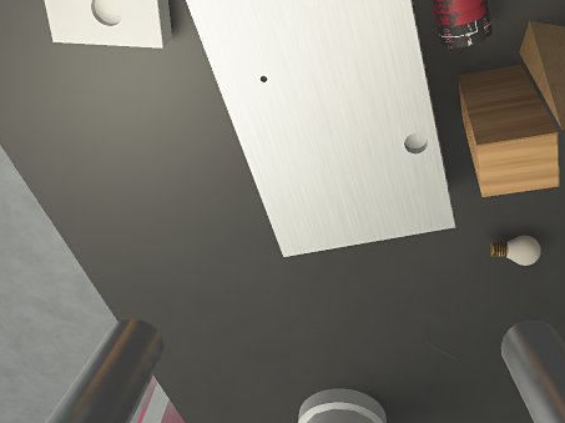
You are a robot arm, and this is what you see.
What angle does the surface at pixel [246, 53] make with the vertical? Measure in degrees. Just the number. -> 90
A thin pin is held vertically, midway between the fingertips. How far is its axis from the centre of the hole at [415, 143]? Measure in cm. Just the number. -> 8.8
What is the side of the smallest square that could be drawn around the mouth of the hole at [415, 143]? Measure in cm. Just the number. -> 1.5
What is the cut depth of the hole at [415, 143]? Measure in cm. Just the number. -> 0.7
